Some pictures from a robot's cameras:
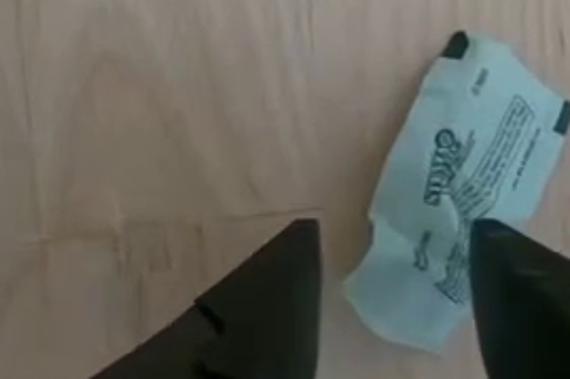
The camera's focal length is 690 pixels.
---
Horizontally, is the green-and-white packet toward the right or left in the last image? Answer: right
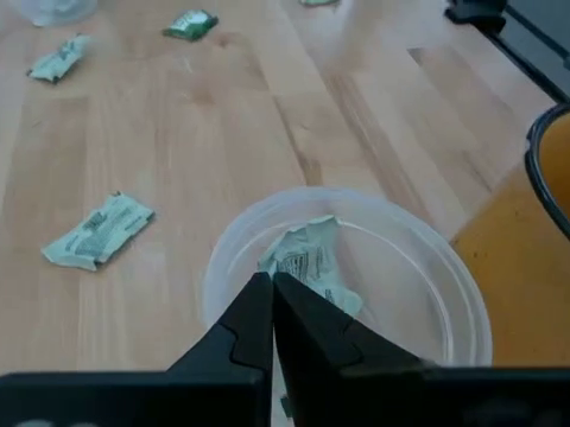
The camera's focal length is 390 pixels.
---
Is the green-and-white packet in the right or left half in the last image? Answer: left
